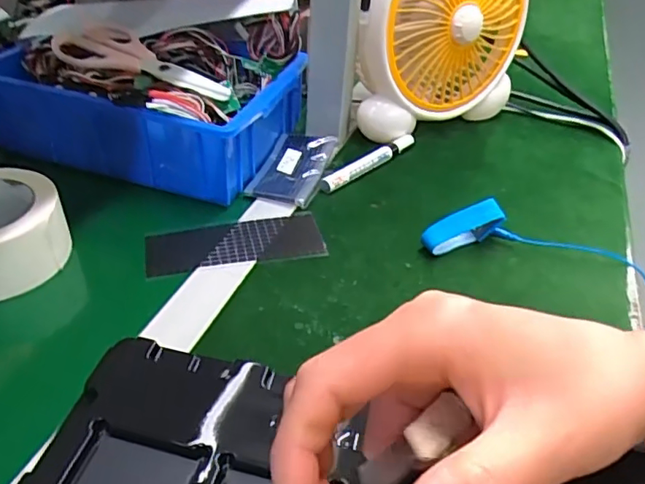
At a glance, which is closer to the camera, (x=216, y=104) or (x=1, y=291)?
(x=1, y=291)

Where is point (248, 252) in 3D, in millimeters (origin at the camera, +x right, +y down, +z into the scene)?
(-62, 9, 462)

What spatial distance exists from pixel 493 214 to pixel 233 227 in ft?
0.73

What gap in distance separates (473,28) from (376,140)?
15.1cm

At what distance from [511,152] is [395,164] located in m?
0.14

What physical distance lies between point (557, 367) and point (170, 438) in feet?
0.56

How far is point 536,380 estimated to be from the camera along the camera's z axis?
164 millimetres

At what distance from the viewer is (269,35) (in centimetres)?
58.6

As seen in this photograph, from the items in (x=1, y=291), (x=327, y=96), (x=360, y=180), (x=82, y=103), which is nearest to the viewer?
(x=1, y=291)

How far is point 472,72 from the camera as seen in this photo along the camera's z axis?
2.273 feet

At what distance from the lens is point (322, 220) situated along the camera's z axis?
19.97 inches

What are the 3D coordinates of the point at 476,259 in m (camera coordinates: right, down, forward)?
(0.132, 0.015, 0.475)

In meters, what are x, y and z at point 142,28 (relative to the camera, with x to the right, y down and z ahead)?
(-0.209, -0.249, 0.644)

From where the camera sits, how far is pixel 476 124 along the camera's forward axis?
0.68m

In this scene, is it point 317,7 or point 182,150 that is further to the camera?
point 317,7

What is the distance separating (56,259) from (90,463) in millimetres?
235

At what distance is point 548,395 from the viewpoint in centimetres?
16.2

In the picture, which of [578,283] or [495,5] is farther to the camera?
[495,5]

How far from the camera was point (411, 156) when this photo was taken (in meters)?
0.59

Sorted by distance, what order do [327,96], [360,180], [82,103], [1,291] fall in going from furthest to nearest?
1. [327,96]
2. [360,180]
3. [82,103]
4. [1,291]

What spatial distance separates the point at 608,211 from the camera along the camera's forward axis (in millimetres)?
538

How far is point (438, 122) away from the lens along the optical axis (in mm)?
641

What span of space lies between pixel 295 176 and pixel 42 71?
281 mm
